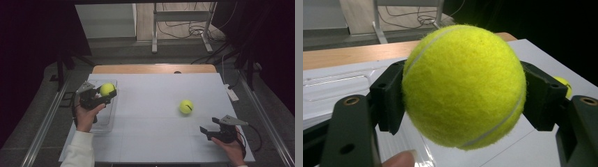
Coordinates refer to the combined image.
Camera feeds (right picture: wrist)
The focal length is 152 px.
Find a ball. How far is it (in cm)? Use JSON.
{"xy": [463, 85], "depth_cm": 7.1}
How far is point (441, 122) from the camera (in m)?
0.076
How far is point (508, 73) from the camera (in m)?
0.075
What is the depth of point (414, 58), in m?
0.083
